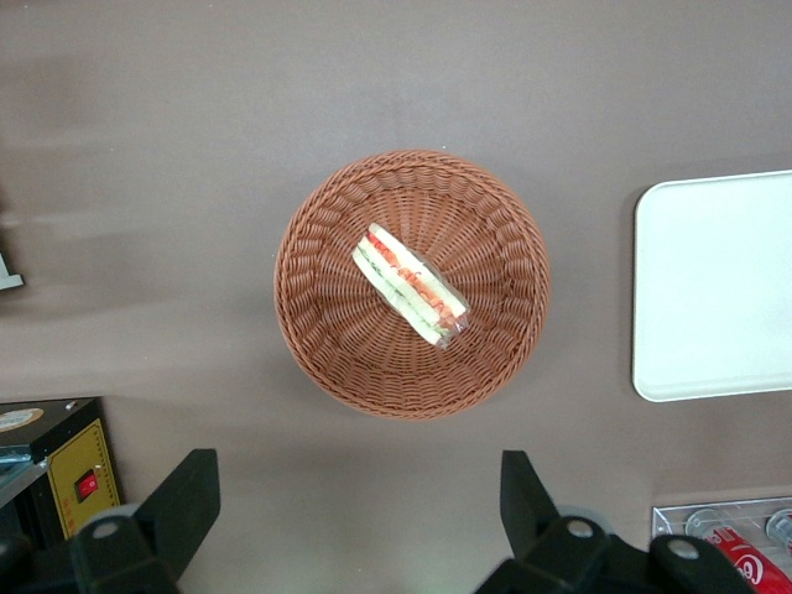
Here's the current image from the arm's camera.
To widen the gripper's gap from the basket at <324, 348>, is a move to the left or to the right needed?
right

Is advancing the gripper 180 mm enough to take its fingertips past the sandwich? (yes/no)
no

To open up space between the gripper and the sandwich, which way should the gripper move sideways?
left

